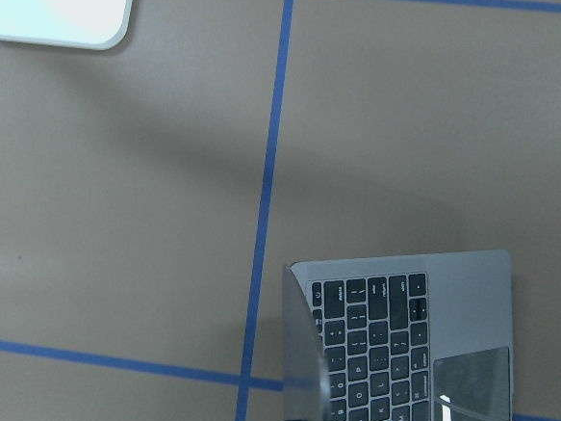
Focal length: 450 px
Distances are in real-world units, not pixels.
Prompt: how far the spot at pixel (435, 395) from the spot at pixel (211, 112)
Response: 0.337m

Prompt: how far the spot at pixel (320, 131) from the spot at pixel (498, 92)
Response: 0.181m

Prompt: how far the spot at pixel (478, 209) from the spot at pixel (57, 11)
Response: 0.483m

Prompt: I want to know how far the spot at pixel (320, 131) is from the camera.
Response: 0.453m

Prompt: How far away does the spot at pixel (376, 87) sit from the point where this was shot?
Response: 0.453m

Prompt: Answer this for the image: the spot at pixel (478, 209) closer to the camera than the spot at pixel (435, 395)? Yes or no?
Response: no

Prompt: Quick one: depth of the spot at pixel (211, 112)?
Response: 0.465m

